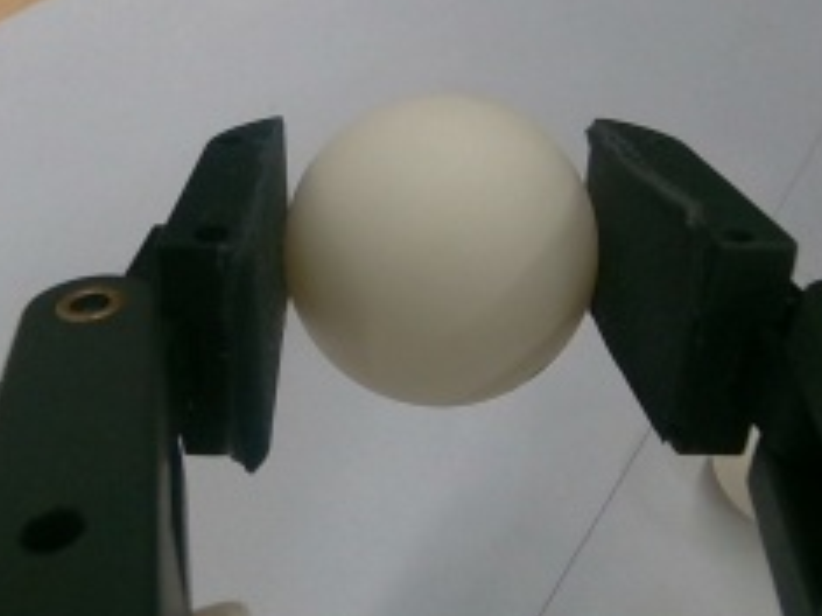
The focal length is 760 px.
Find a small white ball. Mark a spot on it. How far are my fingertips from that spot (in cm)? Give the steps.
Where the fingertips would meet: pixel (421, 216), depth ≈ 10.8 cm
Small white ball: pixel (442, 239), depth ≈ 9.7 cm
Forward = object depth - fingertip depth = 9.7 - 10.8 = -1.1 cm
Right of the fingertips ≈ 0.2 cm
Down from the fingertips ≈ 0.3 cm
Total distance = √(forward² + right² + down²) = √((-1.1)² + 0.2² + 0.3²) = 1.2 cm
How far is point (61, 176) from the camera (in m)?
0.27
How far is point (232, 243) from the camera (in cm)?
8.1
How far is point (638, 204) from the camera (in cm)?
9.5
